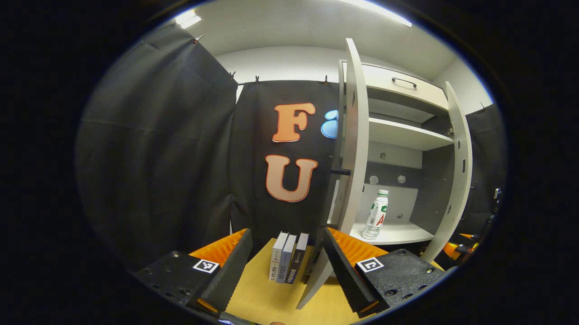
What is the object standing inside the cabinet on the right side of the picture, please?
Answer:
It is a bottle with a white and red label.
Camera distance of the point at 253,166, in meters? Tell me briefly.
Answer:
Close to 0.863 m.
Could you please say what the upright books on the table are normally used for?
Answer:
Reading.
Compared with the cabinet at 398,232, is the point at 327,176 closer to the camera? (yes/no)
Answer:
No
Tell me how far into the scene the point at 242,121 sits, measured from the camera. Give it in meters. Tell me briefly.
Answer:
Around 0.862 m.
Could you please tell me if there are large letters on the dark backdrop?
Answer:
Yes, there are.
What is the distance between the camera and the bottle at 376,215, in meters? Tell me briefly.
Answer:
0.383 m, roughly.
